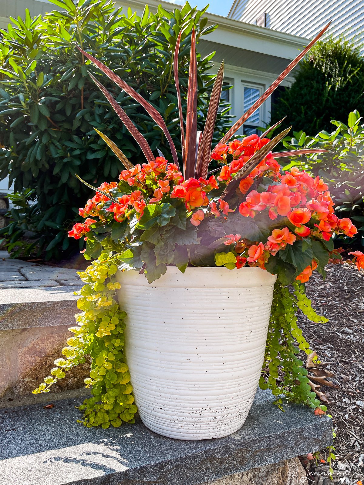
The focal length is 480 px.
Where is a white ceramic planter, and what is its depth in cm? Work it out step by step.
Location: (196, 346)
Opposite edges: (184, 438), (206, 268)
Size in pixels = √((206 − 184)² + (438 − 268)²) = 171 px
True size ≈ 39.4 cm
Depth = focal length × true size ÷ size in pixels = 480 × 39.4 ÷ 171 = 110.6 cm
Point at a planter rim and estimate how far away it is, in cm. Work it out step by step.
Location: (202, 278)
Opposite edges: (117, 278), (276, 276)
Size in pixels = √((276 − 117)² + (278 − 276)²) = 159 px
True size ≈ 35.7 cm
Depth = focal length × true size ÷ size in pixels = 480 × 35.7 ÷ 159 = 107.8 cm
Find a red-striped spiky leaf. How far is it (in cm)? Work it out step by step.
Location: (191, 111)
Opposite edges: (188, 177), (193, 27)
Size in pixels = √((193 − 188)² + (177 − 27)²) = 150 px
True size ≈ 36.9 cm
Depth = focal length × true size ÷ size in pixels = 480 × 36.9 ÷ 150 = 118.1 cm
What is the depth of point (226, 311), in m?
1.075
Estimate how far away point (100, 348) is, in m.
1.176
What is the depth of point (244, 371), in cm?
111.9
